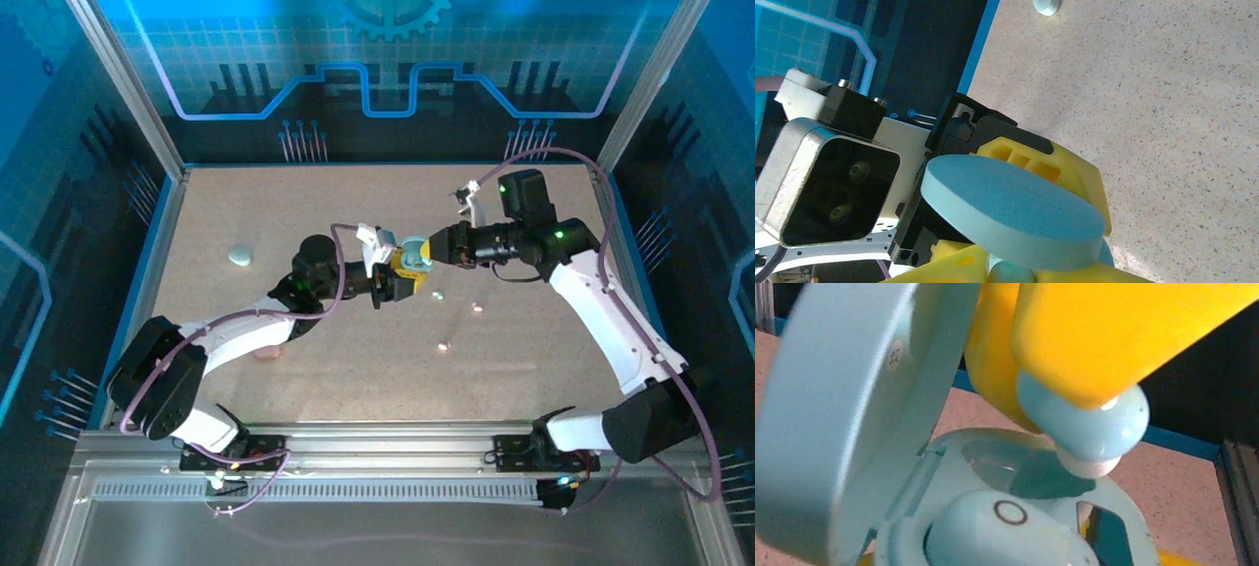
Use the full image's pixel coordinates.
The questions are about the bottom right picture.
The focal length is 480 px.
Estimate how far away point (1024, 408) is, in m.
0.073
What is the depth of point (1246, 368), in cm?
61.7
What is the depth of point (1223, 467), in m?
0.636
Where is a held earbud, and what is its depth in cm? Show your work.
Position in the image: (1091, 428)
Edge pixels: (1033, 421), (1143, 435)
Apparent size = √((1143 − 1033)² + (435 − 421)²) = 111 px
Physical size ≈ 1.7 cm
Distance from the camera = focal length × physical size / apparent size = 480 × 1.7 / 111 = 7.4 cm
